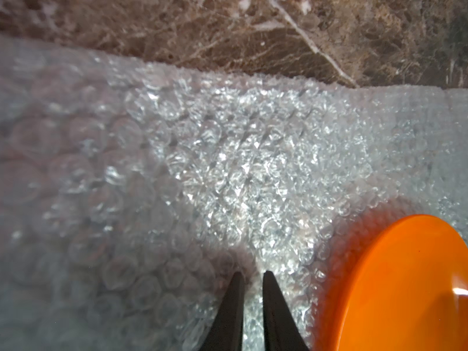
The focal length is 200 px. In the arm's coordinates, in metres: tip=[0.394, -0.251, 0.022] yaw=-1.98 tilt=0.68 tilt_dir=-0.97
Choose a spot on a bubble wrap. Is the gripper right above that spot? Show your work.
Bubble wrap: at (160, 177)
Going straight down, the gripper lands at: (247, 276)
Error right in the picture: about -0.042 m
Error up in the picture: about 0.047 m
Picture right, in the arm's axes = (cos(yaw), sin(yaw)) = (cos(-1.98), sin(-1.98)) = (-0.398, -0.917)
Picture up, in the arm's axes = (-sin(yaw), cos(yaw)) = (0.917, -0.398)
Move = error right * picture right + error up * picture up = -0.042 * (-0.398, -0.917) + 0.047 * (0.917, -0.398) = (0.060, 0.020) m
New position = tip + move = (0.394, -0.251) + (0.060, 0.020) = (0.454, -0.231) m
Length of the move = sqrt(0.060^2 + 0.020^2) = 0.063 m
Lined up (within 0.02 m)? 0.063 >= 0.02, so no
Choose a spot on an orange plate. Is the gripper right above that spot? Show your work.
Orange plate: at (411, 301)
Going straight down, the gripper lands at: (247, 276)
Error right in the picture: about 0.114 m
Error up in the picture: about -0.029 m
Picture right, in the arm's axes = (cos(yaw), sin(yaw)) = (cos(-1.98), sin(-1.98)) = (-0.398, -0.917)
Picture up, in the arm's axes = (-sin(yaw), cos(yaw)) = (0.917, -0.398)
Move = error right * picture right + error up * picture up = 0.114 * (-0.398, -0.917) + (-0.029) * (0.917, -0.398) = (-0.072, -0.093) m
New position = tip + move = (0.394, -0.251) + (-0.072, -0.093) = (0.322, -0.344) m
Length of the move = sqrt((-0.072)^2 + (-0.093)^2) = 0.118 m
Lined up (within 0.02 m)? 0.118 >= 0.02, so no
